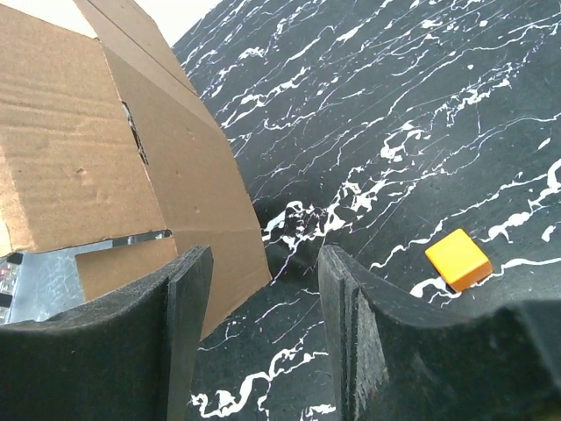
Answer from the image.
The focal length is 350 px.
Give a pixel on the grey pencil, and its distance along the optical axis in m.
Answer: Can't see any grey pencil
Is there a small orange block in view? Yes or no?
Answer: Yes
